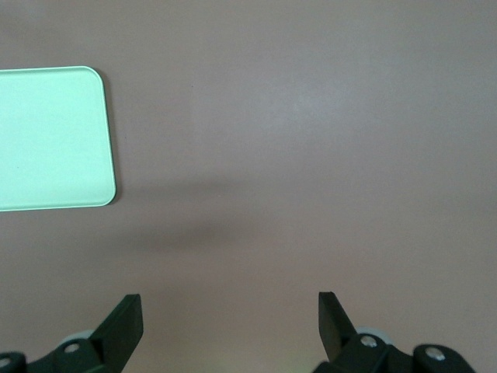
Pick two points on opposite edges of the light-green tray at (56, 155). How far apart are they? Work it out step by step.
Physical size ≈ 26.9 cm
Edge pixels: (51, 67), (58, 208)
Size in pixels = √((58 - 51)² + (208 - 67)²) = 141 px
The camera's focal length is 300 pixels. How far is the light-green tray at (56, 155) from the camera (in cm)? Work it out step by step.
Depth = focal length × physical size / size in pixels = 300 × 26.9 / 141 = 57.2 cm
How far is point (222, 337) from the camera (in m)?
0.650
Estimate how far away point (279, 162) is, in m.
0.589
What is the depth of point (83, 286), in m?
0.630
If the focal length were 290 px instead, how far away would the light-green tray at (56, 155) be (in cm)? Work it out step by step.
Depth = focal length × physical size / size in pixels = 290 × 26.9 / 141 = 55.3 cm
